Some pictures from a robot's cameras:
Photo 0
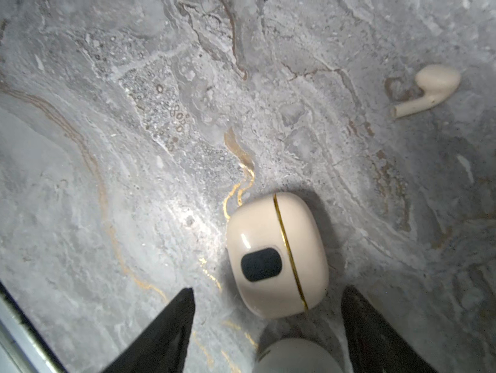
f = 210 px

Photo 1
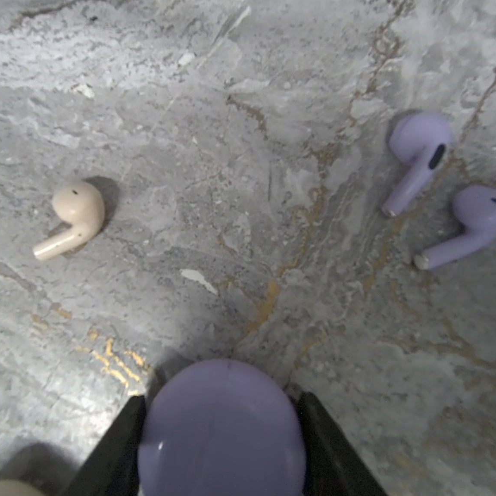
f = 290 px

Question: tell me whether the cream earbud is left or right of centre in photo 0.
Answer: right

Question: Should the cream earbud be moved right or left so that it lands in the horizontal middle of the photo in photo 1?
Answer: right

